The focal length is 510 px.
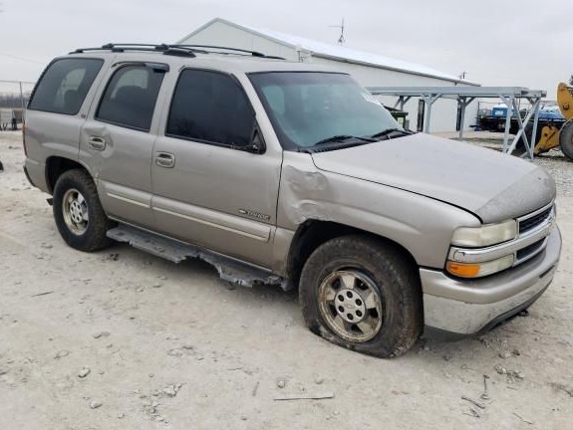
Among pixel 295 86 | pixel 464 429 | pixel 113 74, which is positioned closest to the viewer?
pixel 464 429

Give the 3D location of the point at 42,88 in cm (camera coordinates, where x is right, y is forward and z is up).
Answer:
(-255, 527, 133)

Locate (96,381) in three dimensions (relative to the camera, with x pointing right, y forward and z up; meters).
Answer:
(-1.12, 2.99, -0.98)

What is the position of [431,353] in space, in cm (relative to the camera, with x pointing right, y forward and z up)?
(97, 338, -93)

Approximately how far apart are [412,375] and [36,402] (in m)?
2.16

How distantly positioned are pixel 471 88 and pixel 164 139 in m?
13.8

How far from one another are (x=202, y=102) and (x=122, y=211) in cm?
134

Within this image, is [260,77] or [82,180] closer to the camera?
[260,77]

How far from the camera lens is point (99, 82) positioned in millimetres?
4697

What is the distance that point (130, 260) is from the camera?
496 centimetres

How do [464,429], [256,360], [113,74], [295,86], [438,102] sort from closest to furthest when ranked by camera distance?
[464,429] < [256,360] < [295,86] < [113,74] < [438,102]

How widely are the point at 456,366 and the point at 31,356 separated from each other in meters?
2.70

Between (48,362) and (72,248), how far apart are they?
2261mm

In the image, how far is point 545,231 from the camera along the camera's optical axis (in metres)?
3.35

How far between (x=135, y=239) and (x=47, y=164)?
149 centimetres

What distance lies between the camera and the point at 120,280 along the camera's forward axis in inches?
176

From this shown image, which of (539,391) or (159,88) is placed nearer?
(539,391)

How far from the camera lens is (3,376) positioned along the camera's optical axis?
3.01 meters

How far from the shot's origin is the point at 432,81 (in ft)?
107

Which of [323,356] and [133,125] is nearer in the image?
[323,356]

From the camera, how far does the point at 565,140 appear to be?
14168 millimetres

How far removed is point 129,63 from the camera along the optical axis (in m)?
4.48

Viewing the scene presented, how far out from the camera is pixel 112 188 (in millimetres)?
4537
